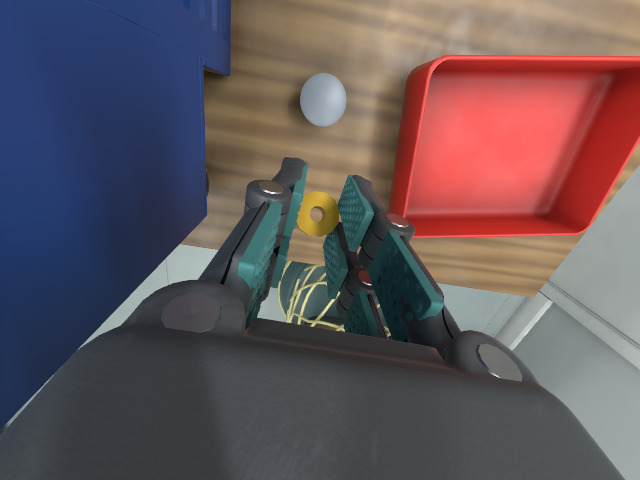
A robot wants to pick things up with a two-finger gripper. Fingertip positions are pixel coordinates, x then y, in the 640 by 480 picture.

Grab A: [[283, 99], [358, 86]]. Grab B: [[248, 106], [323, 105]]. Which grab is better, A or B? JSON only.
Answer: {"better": "A", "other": "finger_hits_object"}

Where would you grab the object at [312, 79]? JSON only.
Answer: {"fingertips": [[293, 77], [349, 125]]}

